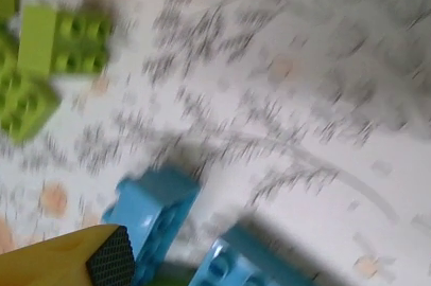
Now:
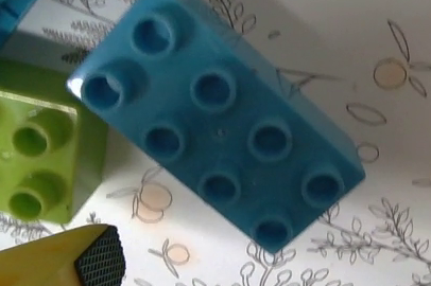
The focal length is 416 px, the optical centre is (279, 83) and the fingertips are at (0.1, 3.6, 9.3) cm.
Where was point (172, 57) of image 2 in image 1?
[227, 278]
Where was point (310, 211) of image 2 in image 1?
out of view
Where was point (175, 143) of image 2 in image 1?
out of view
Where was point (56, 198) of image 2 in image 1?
out of view
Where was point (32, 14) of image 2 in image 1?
[170, 251]
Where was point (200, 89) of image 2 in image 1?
out of view
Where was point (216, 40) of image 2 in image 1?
[248, 266]
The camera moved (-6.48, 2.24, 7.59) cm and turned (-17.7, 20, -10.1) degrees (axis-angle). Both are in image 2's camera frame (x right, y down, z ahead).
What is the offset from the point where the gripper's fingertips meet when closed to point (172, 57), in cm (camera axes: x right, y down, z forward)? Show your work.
Same point in image 1: (227, 278)
Lens distortion: small
Without the rotation = (227, 278) rotated by (17.7, -20, 10.1) degrees = (53, 125)
Disparity in x = 53 − 172 = -119 px
Pixels from centre = 53 − 279 = -226 px
Depth = (focal length × move right − pixels from centre × move ahead) ÷ disparity = (416 × (-6.48) − (-226) × 7.59) ÷ (-119) = (-2695.68 − (-1715.34)) ÷ (-119) = -980.34 ÷ (-119) = 8.2 cm
Right of the camera = (x − centre x) × depth ÷ focal length = (172 − 279) × 8.2 ÷ 416 = -2.1 cm
Down from the camera = (y − centre y) × depth ÷ focal length = (57 − 83) × 8.2 ÷ 416 = -0.5 cm
From the fingertips = (right, down, depth) − fingertips = (-2.1, -0.5, 8.2) − (0.1, 3.6, 9.3) = (-2.2, -4.1, -1.1) cm
Between the fingers? no
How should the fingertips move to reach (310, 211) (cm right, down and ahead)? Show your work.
Same point in image 1: out of view, so can't triangulate
Estimated depth ≈ 9.4 cm
Right of the camera = (x − centre x) × depth ÷ focal length = (310 − 279) × 9.4 ÷ 416 = 0.7 cm
Down from the camera = (y − centre y) × depth ÷ focal length = (211 − 83) × 9.4 ÷ 416 = 2.9 cm
From the fingertips = (right, down, depth) − fingertips = (0.7, 2.9, 9.4) − (0.1, 3.6, 9.3) = (0.6, -0.7, 0.1) cm
Between the fingers? yes
